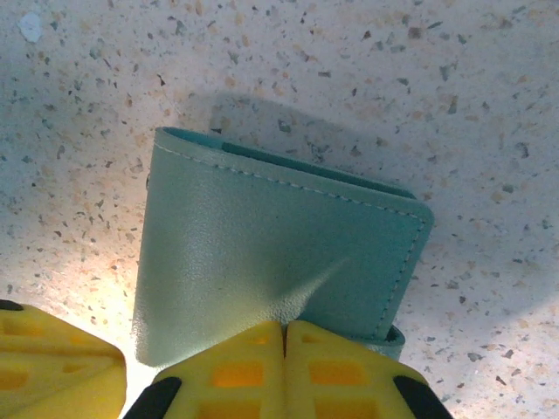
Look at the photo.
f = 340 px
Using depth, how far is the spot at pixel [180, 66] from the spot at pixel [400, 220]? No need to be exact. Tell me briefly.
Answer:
I get 3 inches.
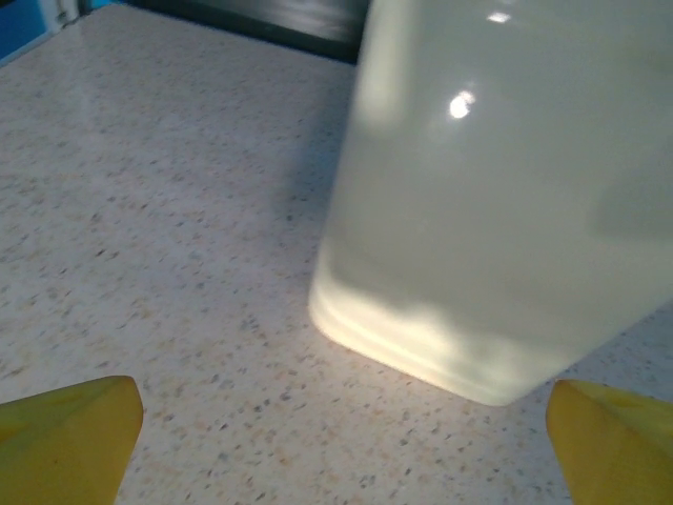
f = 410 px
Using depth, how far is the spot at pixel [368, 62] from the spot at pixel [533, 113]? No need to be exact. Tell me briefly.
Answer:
I get 2 inches.
